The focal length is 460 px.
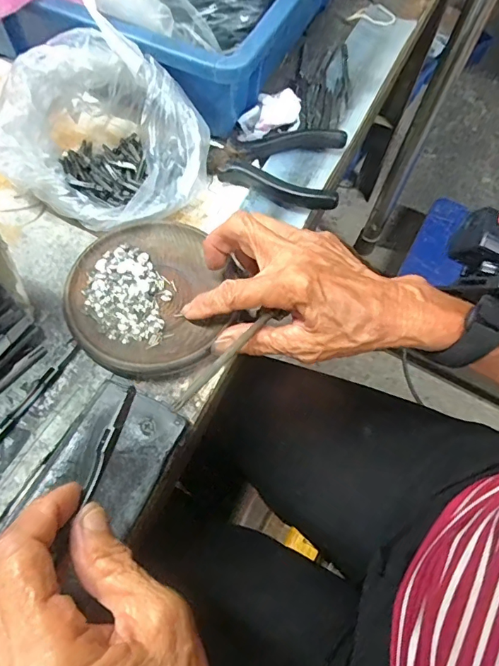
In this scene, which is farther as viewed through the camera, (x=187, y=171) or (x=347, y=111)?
(x=347, y=111)

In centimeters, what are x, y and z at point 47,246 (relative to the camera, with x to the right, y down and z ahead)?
(-14.6, -6.2, 33.0)

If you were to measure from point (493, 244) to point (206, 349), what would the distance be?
0.584 ft

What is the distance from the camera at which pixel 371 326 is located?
0.272 metres

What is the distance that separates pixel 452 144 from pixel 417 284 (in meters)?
1.306

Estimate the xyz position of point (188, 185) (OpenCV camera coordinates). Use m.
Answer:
(-0.046, -0.110, 0.345)

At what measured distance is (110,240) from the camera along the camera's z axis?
322 mm

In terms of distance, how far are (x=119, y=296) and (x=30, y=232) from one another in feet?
0.309

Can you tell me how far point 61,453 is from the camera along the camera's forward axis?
252 millimetres

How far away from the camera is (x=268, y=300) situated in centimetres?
26.6

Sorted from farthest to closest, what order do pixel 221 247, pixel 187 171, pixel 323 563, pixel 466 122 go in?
1. pixel 466 122
2. pixel 323 563
3. pixel 187 171
4. pixel 221 247

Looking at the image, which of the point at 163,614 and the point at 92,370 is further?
the point at 92,370

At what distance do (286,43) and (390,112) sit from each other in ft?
2.252

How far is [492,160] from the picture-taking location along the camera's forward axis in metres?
1.350

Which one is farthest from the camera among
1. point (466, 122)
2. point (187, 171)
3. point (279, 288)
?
point (466, 122)

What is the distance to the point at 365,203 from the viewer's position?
1239 millimetres

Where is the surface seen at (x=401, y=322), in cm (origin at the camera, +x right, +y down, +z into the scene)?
(9.0, -0.6, 27.5)

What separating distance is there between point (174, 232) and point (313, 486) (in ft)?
0.809

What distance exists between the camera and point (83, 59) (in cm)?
30.6

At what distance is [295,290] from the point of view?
0.258 meters

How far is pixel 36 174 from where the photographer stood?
314mm

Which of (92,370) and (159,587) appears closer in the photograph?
(159,587)

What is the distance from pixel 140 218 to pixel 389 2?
0.397 metres
